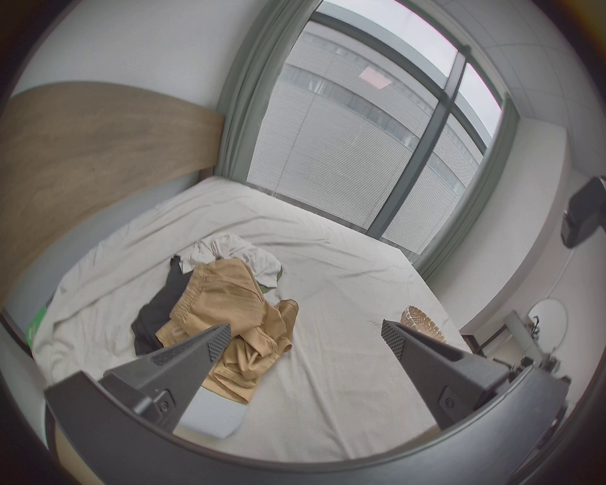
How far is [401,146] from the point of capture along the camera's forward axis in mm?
1231

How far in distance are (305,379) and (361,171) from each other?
4.957 ft

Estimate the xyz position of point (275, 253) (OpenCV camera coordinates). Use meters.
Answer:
(-0.115, 0.046, 0.700)

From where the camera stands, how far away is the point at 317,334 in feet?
1.519

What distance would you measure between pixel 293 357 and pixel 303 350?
0.039 metres

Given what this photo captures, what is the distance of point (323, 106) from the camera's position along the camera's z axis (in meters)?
1.060

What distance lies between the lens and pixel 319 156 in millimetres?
1272

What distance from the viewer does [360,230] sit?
165.5 cm

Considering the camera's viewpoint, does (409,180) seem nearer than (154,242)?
No

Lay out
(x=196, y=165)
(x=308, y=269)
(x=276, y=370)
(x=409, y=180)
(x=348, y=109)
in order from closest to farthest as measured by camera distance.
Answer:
(x=276, y=370) < (x=308, y=269) < (x=196, y=165) < (x=348, y=109) < (x=409, y=180)

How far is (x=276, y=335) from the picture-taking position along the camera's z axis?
34.8 cm

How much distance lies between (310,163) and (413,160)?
3.229ft

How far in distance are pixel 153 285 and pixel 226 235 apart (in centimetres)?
28.9

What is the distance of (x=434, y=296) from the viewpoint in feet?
3.457

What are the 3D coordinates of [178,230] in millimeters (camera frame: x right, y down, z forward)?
(-480, -45, 542)

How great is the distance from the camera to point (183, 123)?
1.891 ft

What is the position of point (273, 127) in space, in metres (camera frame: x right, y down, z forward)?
(-0.229, -0.916, 1.125)

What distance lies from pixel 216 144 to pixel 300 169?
27.34 inches

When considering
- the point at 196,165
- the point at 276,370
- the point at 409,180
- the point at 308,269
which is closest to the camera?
the point at 276,370

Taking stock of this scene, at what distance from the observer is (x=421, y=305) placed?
2.780 ft

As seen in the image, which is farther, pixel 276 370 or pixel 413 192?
pixel 413 192

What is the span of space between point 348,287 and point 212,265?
0.577m

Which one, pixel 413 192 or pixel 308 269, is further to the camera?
pixel 413 192
